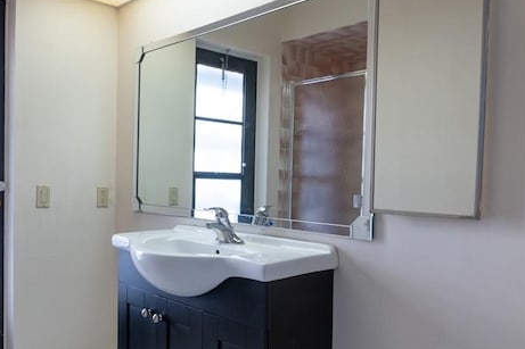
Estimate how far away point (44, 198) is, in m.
2.387
